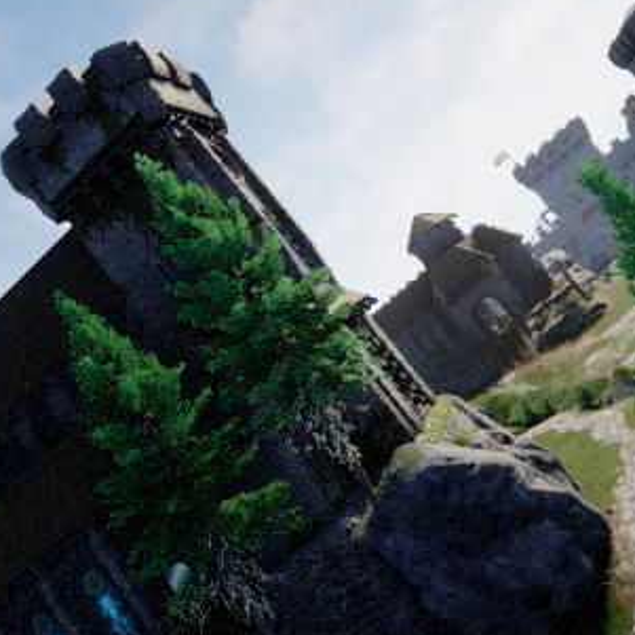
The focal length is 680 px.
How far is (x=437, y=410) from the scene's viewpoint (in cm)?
2977

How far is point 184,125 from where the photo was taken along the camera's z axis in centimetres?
2828

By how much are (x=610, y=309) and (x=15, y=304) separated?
1796 inches

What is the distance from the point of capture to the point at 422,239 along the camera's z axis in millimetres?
66910

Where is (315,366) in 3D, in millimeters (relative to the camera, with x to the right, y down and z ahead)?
(-33, 1338, 21415)

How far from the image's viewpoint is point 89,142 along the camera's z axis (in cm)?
2783

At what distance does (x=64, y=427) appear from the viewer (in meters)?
30.7

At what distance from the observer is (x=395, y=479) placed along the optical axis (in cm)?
2092

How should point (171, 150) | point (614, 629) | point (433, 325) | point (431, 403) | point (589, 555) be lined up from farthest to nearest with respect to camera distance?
point (433, 325) > point (431, 403) > point (171, 150) > point (589, 555) > point (614, 629)

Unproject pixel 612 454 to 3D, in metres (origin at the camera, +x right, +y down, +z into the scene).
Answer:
(11.35, 5.04, 26.53)

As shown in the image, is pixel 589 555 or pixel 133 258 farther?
pixel 133 258

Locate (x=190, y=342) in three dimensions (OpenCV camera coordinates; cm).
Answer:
(-487, 77, 2687)

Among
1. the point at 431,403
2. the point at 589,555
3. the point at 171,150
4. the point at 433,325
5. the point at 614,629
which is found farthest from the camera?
the point at 433,325

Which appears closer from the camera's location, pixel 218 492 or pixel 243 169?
pixel 218 492

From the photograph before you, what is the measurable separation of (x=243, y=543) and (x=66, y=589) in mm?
9063

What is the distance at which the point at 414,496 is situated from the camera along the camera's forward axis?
811 inches

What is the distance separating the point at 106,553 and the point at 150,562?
714cm

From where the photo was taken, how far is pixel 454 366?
67.3m

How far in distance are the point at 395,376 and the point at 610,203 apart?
12.6 m

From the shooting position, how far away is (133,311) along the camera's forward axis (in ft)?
95.2

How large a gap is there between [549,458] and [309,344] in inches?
424

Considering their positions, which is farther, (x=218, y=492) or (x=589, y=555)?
(x=218, y=492)

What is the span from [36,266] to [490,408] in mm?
27330
